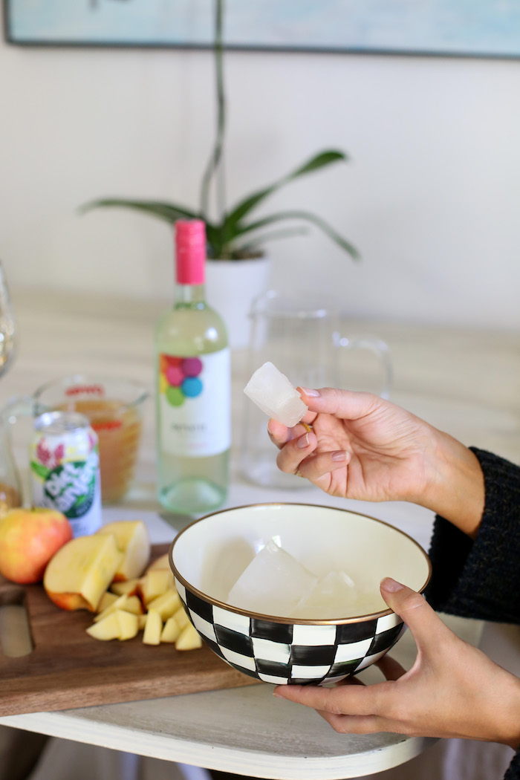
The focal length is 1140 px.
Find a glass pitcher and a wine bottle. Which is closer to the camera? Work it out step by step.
Glass pitcher: at (303, 364), depth ≈ 124.4 cm
Wine bottle: at (192, 388), depth ≈ 111.5 cm
Comparison: 111.5 < 124.4
Closer to the camera: wine bottle
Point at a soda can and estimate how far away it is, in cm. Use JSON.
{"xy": [67, 469], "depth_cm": 105.1}
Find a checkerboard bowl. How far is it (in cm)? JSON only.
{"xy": [321, 555], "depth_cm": 96.6}
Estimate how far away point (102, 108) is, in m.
1.932
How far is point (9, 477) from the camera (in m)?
1.130
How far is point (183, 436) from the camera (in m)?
1.128
